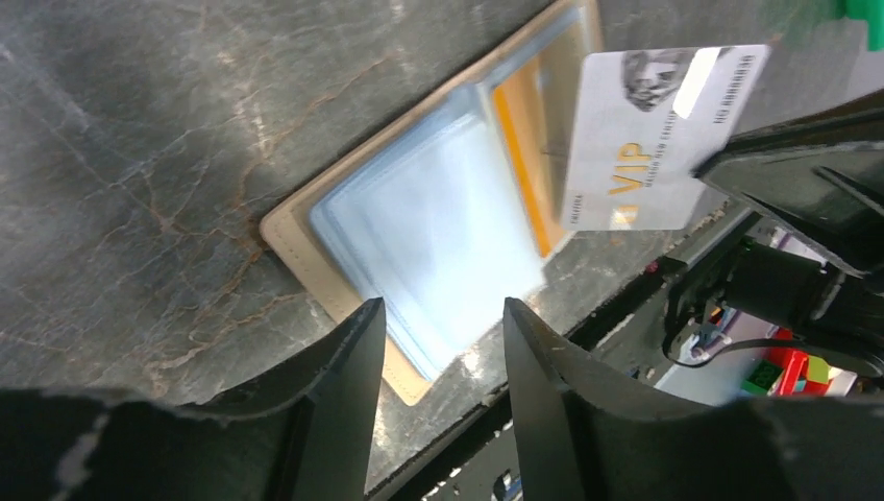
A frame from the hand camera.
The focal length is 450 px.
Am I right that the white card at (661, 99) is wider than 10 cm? No
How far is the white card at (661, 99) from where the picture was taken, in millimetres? 148
